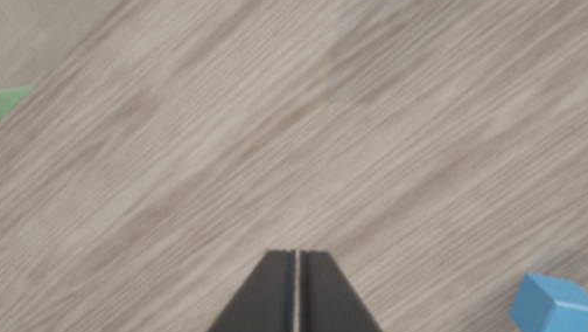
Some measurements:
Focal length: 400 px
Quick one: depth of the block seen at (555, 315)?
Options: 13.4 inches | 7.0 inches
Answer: 7.0 inches
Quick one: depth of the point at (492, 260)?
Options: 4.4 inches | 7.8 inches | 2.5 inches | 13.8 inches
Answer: 7.8 inches
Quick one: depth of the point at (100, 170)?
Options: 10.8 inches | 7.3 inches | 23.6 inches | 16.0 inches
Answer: 7.3 inches
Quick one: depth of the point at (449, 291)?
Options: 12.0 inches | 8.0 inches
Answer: 8.0 inches
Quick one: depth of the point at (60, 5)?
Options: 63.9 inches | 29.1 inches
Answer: 29.1 inches
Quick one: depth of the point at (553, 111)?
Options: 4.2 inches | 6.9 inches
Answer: 6.9 inches
